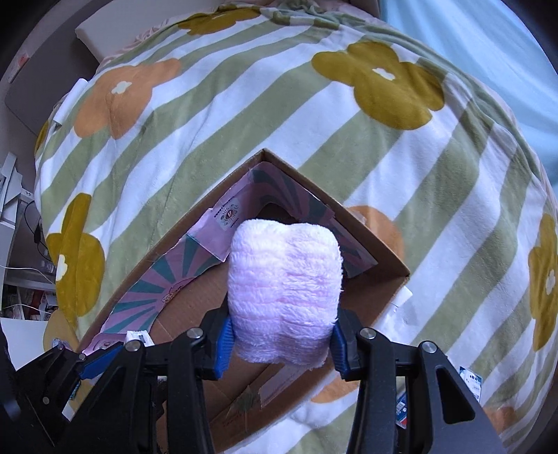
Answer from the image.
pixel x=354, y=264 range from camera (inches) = 8.1
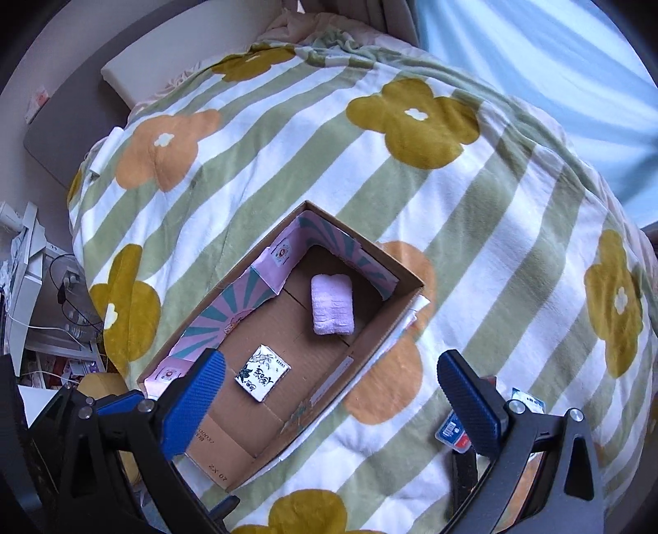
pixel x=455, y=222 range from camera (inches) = 13.6
